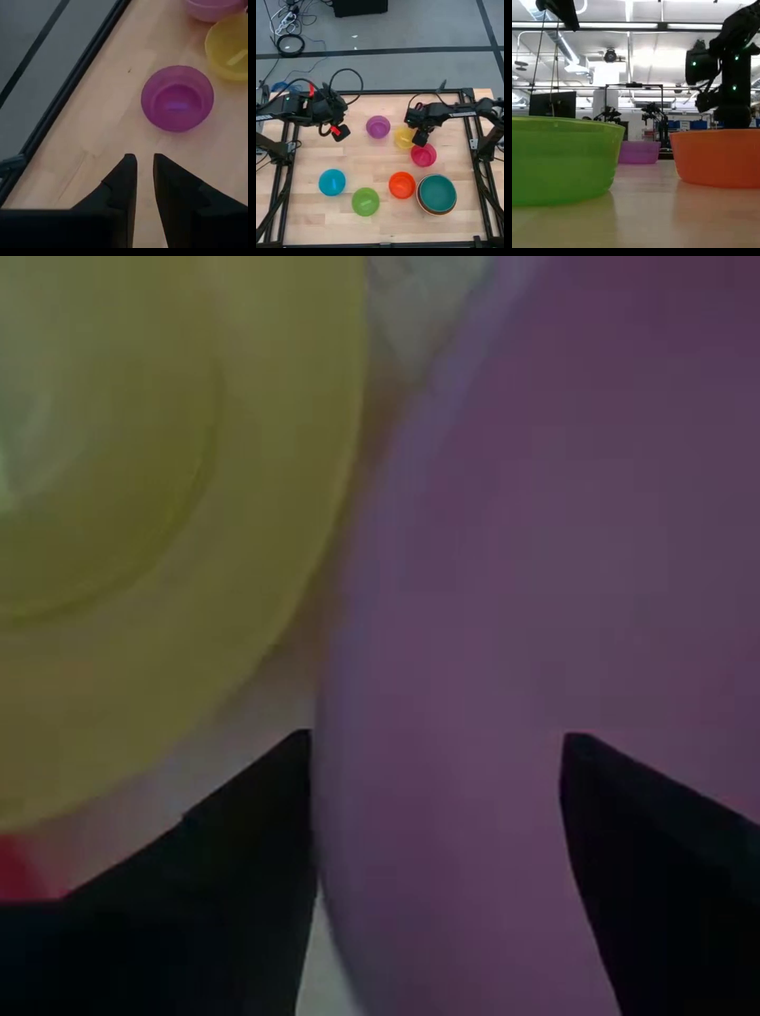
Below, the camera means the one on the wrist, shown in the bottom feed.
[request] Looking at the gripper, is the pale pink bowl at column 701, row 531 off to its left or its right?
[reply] right
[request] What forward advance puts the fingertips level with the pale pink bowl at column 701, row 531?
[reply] 37 millimetres
